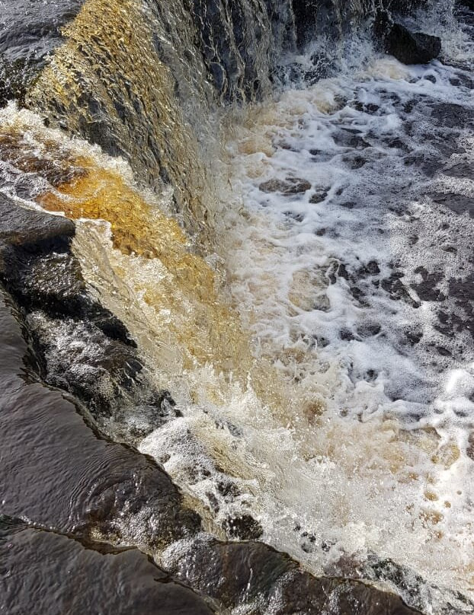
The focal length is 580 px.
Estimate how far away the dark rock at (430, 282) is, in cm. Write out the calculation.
Edges: (422, 267), (422, 301)
True span: about 29.5 cm
Span in pixels = 301 - 267 = 34 px
Depth = focal length * true span / span in pixels = 580 * 29.5 / 34 = 503.2 cm
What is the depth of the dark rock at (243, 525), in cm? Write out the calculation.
Edges: (222, 527), (262, 527)
True span: about 17.4 cm
Span in pixels = 262 - 222 = 40 px
Depth = focal length * true span / span in pixels = 580 * 17.4 / 40 = 252.3 cm
